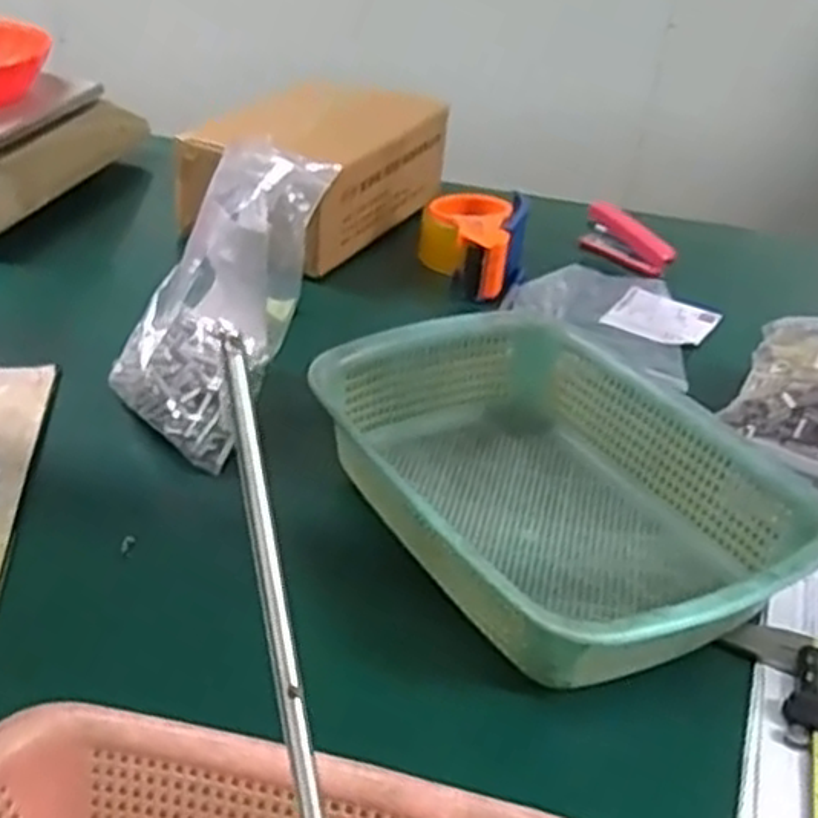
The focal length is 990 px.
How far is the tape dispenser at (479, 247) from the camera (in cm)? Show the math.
Opposite edges: (473, 191), (474, 301)
True size: about 10.8 cm
Size in the image = sqrt((474 - 473)^2 + (301 - 191)^2) = 110 px
Depth = focal length * true size / size in the image = 990 * 10.8 / 110 = 97.2 cm
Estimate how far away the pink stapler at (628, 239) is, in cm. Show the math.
Opposite edges: (586, 215), (677, 257)
True size: about 10.0 cm
Size in the image = sqrt((677 - 586)^2 + (257 - 215)^2) = 100 px
Depth = focal length * true size / size in the image = 990 * 10.0 / 100 = 99.0 cm
